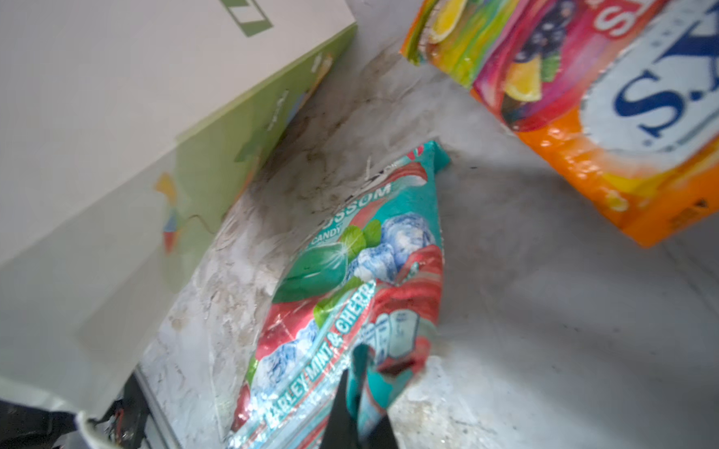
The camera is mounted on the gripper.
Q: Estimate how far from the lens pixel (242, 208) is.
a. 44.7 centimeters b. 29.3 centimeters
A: b.
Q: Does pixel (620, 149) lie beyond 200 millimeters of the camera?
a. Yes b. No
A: b.
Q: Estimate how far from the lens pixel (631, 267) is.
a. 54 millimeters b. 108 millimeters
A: b.
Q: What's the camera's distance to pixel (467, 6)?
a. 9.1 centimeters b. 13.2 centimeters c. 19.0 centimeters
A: b.
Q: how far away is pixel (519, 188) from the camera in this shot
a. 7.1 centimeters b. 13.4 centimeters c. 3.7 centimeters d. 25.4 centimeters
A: b.
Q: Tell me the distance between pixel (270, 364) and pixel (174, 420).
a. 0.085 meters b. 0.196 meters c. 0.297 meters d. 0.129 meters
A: c.
